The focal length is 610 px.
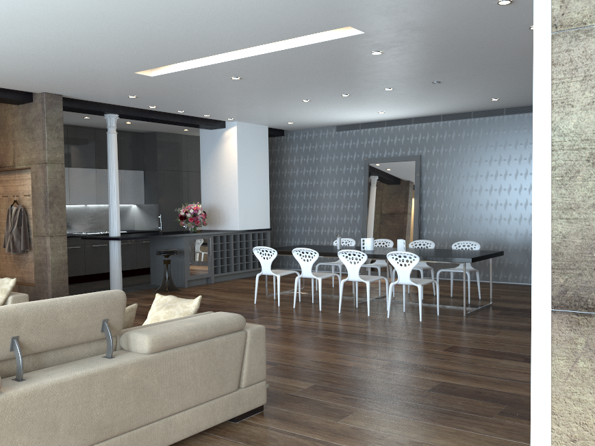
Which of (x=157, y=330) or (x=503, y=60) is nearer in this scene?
(x=157, y=330)

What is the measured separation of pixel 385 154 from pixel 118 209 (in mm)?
5045

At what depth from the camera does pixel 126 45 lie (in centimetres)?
603

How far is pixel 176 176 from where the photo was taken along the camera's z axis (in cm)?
1328

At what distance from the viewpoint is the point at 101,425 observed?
10.1 ft

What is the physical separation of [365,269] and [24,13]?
8068 mm

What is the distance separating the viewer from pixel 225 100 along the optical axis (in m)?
9.25

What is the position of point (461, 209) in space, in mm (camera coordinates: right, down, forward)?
(2934, -238, 10785)

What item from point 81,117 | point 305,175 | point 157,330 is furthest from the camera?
point 305,175

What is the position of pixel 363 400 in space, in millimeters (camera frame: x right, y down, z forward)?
(473, 1266, 4305)

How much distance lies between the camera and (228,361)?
12.5 ft

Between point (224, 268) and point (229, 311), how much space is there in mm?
3351

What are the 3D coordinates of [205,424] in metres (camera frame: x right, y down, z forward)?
(-0.56, 1.22, 3.66)

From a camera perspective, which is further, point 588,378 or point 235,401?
point 235,401

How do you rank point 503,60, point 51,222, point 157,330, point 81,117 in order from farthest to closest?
1. point 81,117
2. point 51,222
3. point 503,60
4. point 157,330

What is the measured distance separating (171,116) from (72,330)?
7865 mm

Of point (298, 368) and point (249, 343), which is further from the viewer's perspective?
point (298, 368)

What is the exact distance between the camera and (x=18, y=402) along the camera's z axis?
2734mm

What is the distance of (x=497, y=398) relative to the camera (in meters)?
4.29

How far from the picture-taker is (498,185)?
10379mm

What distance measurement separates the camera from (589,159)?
6.92 feet

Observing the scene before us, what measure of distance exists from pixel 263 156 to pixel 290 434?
886 centimetres

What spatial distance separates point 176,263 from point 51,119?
330 cm
